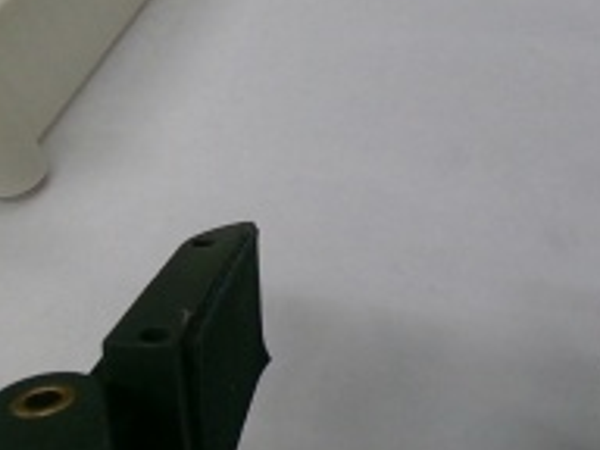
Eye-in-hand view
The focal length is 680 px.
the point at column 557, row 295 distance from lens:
12.8 centimetres
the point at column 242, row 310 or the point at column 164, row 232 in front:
the point at column 242, row 310
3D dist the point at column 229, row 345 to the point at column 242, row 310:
0.8 centimetres
